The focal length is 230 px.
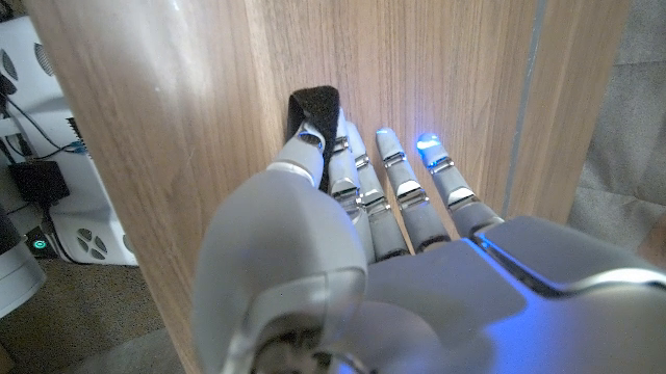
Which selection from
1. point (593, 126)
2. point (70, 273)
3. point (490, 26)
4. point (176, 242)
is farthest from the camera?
point (70, 273)

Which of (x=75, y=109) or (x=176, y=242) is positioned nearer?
(x=75, y=109)

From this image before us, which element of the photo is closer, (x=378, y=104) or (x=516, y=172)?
(x=378, y=104)

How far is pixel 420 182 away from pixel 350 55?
15.2 centimetres

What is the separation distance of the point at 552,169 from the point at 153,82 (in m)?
0.576

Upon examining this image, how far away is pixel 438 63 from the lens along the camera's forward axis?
0.785 feet

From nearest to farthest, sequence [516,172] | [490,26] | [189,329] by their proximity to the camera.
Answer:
[189,329], [490,26], [516,172]

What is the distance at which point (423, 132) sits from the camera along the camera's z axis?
255mm

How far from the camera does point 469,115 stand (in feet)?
0.926

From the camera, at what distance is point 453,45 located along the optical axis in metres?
0.241

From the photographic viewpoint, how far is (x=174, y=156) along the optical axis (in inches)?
6.31

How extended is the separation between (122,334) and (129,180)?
4.119 feet

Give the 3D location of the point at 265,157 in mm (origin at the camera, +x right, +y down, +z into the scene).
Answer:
(-55, -31, 187)

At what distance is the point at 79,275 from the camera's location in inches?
34.00

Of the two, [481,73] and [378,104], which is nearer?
[378,104]

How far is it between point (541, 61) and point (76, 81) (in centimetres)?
48.2

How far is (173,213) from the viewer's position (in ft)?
0.556

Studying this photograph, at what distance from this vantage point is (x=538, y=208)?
0.437 m

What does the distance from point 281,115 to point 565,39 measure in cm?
42.3

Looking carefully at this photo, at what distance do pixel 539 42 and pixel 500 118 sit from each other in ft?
0.337

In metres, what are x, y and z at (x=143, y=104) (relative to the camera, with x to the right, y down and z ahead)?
(-0.120, -0.055, 0.146)

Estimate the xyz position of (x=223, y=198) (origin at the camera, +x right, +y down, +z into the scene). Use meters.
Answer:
(-0.087, 0.000, 0.182)

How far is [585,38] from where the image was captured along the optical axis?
1.146 ft
